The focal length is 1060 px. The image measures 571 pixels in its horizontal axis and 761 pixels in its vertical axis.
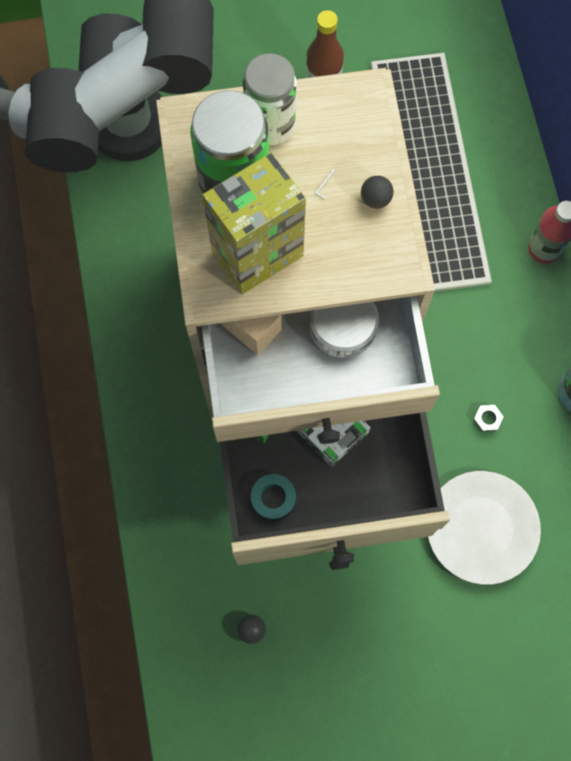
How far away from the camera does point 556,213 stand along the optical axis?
1629 mm

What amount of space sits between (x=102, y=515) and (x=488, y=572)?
1.052m

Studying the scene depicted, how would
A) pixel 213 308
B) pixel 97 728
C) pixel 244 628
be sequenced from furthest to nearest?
pixel 97 728
pixel 244 628
pixel 213 308

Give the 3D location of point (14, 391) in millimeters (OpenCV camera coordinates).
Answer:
(-540, 21, 2113)

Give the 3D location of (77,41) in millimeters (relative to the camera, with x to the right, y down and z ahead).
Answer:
(-367, -600, 1873)

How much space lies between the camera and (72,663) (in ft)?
7.193

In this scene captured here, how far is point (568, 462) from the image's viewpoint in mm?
1660

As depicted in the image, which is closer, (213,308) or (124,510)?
(213,308)

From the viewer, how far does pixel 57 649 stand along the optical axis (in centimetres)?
206.9

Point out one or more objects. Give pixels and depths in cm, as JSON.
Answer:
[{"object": "keyboard", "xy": [439, 171], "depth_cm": 178.3}, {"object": "box", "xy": [256, 222], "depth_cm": 111.0}]

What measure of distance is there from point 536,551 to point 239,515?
0.507 metres

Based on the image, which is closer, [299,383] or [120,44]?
[299,383]

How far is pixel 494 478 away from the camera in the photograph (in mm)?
1632

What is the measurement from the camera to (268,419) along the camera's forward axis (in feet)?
4.021

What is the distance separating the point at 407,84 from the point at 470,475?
0.690 metres

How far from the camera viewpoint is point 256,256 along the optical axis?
1175 millimetres

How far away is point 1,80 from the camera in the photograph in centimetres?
164.6

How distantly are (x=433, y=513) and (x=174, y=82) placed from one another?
0.764 metres
